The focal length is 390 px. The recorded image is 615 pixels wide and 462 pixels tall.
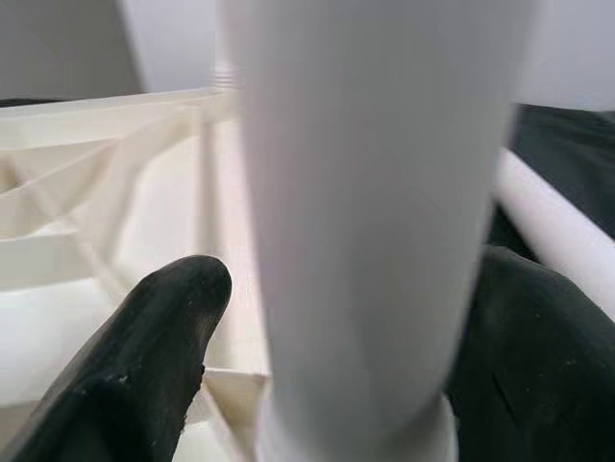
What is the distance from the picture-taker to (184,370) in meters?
0.068

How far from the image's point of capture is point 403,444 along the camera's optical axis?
0.221 ft

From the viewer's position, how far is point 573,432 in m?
0.056

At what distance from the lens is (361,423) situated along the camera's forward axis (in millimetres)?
65

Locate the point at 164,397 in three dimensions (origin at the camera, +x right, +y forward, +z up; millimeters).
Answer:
(-23, 62, -28)

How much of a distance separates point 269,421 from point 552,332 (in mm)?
54

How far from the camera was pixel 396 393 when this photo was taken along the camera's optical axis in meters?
0.064

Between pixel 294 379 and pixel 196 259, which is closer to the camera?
pixel 294 379

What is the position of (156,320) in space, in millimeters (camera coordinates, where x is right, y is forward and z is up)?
(-25, 65, -16)

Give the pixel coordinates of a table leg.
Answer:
(375, 232)

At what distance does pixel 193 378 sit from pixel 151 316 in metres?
0.017

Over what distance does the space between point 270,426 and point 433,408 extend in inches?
1.26

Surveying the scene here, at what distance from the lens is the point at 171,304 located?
70 mm

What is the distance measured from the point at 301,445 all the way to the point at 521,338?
0.141 feet

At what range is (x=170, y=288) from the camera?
0.242ft

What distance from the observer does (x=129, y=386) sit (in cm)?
5.6
